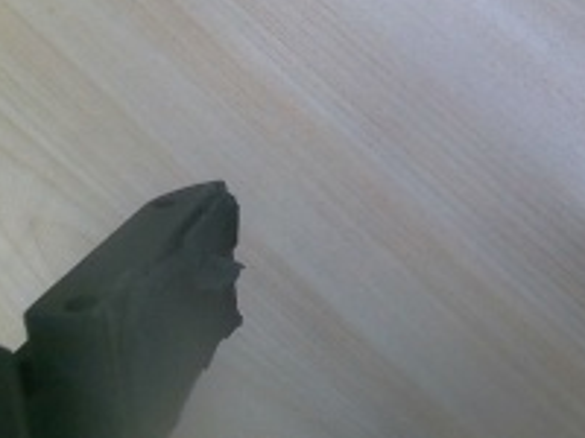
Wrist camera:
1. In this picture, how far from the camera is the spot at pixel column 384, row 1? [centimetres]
15.3 centimetres
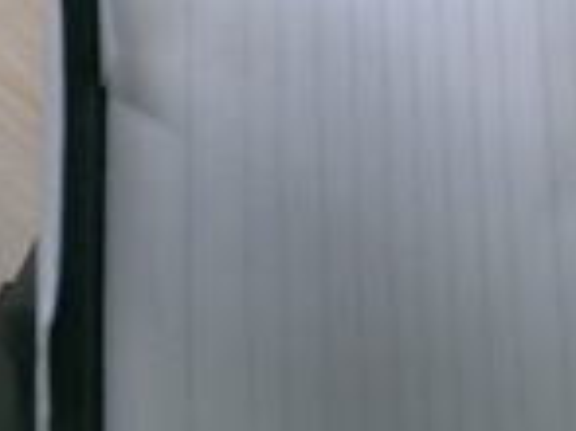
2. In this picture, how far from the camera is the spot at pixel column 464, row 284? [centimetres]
6.5 centimetres
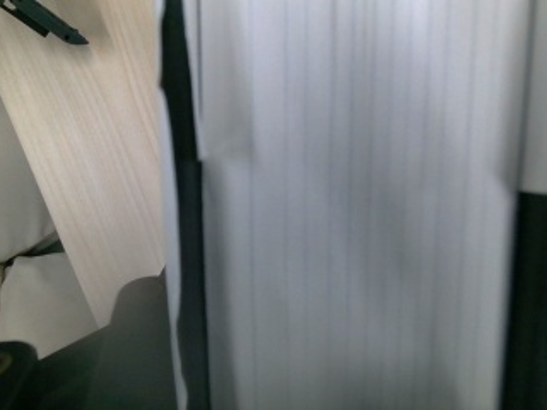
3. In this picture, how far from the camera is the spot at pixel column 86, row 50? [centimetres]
23.6 centimetres
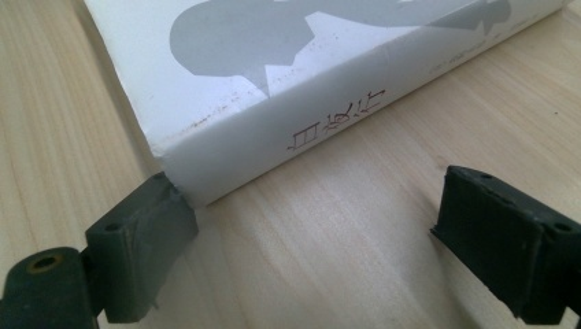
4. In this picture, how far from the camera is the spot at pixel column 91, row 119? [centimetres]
12.4 centimetres
